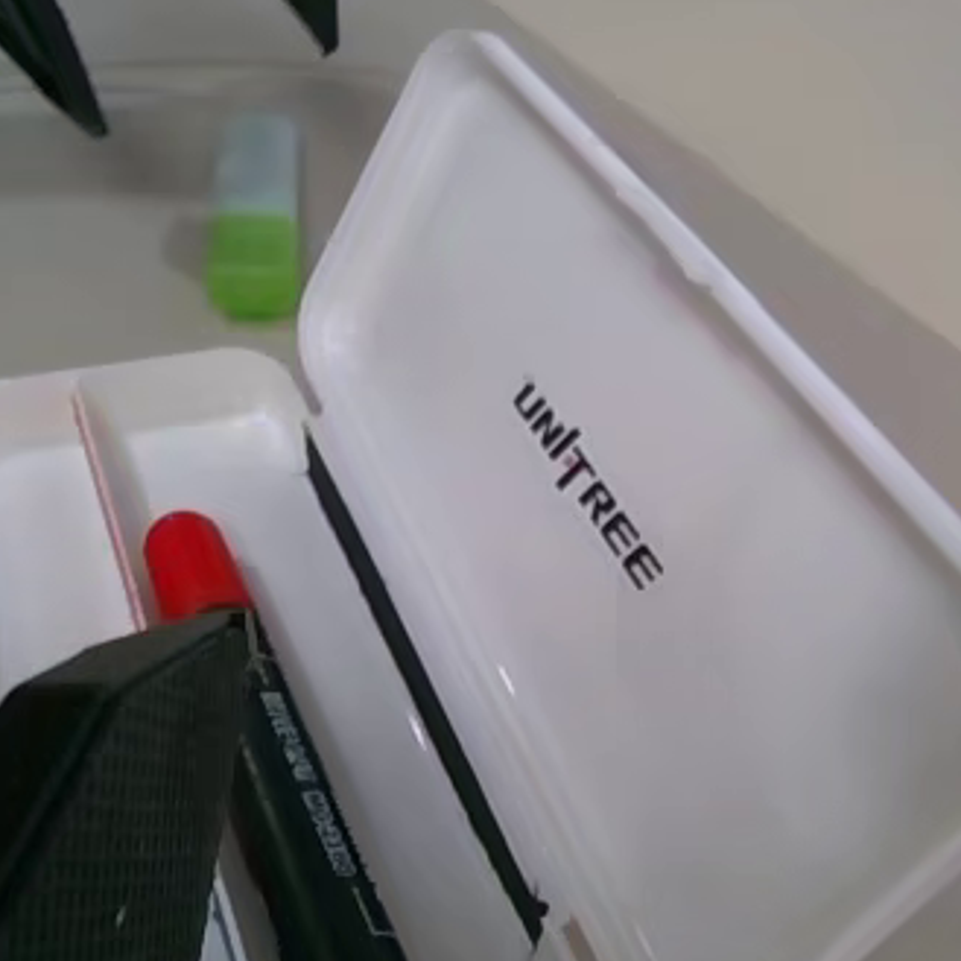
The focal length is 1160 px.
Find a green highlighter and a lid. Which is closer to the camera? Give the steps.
Green highlighter: pixel (255, 267), depth ≈ 31.9 cm
Lid: pixel (722, 652), depth ≈ 17.0 cm
Comparison: 17.0 < 31.9
Closer to the camera: lid
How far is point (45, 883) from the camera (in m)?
0.062
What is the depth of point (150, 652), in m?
0.084
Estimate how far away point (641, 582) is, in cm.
18.5
